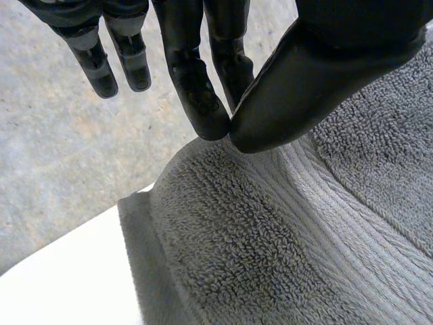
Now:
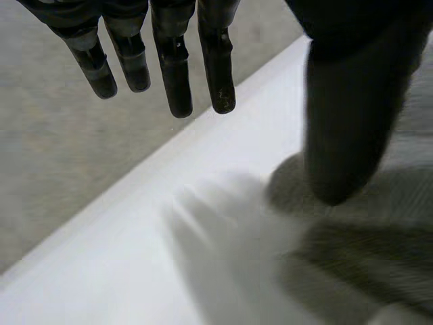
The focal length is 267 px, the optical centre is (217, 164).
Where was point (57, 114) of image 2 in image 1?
[112, 103]
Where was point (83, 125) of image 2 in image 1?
[134, 119]
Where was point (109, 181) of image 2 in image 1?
[148, 179]
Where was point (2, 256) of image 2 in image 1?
[25, 243]
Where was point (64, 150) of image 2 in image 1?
[111, 141]
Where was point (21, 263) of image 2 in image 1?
[48, 252]
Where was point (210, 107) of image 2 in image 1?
hidden
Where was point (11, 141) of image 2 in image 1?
[62, 123]
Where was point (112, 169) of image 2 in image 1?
[153, 168]
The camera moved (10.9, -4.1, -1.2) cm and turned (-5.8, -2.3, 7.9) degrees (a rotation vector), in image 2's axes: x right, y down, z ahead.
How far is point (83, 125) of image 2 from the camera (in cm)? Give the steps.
Same point in image 1: (134, 119)
Lens distortion: small
With the camera's turn undone = (134, 119) rotated by (5.8, 2.3, -7.9) degrees = (137, 103)
Shift in x = 137 − 83 = 54 px
Pixels from centre = 137 − 217 = -80 px
Depth = (focal length × move right − pixels from centre × move ahead) ÷ shift = (267 × 10.9 − (-80) × (-1.2)) ÷ 54 = (2910.3 − 96) ÷ 54 = 2814.3 ÷ 54 = 52.1 cm
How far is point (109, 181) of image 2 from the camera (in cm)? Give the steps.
Same point in image 1: (148, 179)
Lens distortion: small
With the camera's turn undone = (148, 179) rotated by (5.8, 2.3, -7.9) degrees = (160, 161)
Shift in x = 160 − 109 = 51 px
Pixels from centre = 160 − 217 = -57 px
Depth = (focal length × move right − pixels from centre × move ahead) ÷ shift = (267 × 10.9 − (-57) × (-1.2)) ÷ 51 = (2910.3 − 68.4) ÷ 51 = 2841.9 ÷ 51 = 55.7 cm
